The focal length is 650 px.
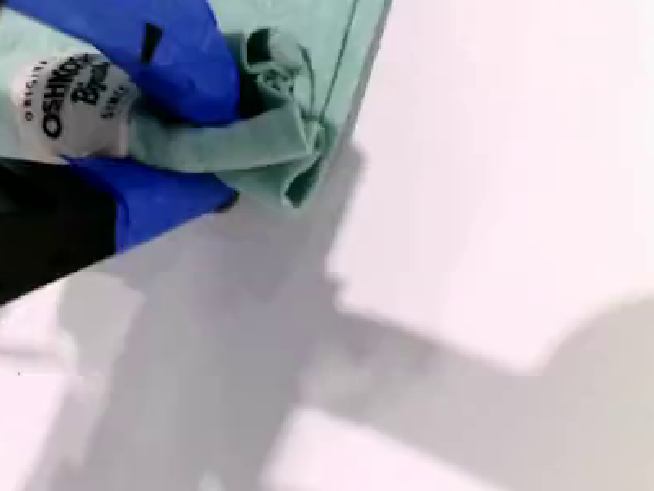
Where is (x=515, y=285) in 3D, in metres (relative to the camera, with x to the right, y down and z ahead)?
(0.021, 0.004, 0.074)

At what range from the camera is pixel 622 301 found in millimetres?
68

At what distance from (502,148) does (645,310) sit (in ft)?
0.072

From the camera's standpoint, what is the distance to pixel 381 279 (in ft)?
0.277

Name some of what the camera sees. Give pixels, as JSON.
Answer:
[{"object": "small white printed label", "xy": [71, 97]}]

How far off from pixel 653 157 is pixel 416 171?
26 millimetres

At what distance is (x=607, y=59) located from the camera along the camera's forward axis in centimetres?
6.6

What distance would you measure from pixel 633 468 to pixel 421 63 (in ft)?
0.164

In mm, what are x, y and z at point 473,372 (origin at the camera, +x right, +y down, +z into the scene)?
(17, 15, 78)

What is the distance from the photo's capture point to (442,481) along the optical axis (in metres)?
0.083

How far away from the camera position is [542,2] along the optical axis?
0.068 m

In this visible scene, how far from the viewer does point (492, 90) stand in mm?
73

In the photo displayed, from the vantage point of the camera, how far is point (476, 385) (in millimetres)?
78

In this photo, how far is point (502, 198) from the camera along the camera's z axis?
7.4 cm
